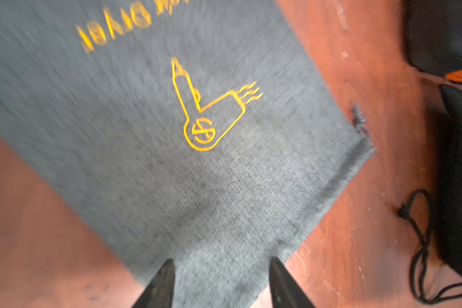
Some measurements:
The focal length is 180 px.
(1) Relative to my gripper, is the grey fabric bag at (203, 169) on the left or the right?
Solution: left
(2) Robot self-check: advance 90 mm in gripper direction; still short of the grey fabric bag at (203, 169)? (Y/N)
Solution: N
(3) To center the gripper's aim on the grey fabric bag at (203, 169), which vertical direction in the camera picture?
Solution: up
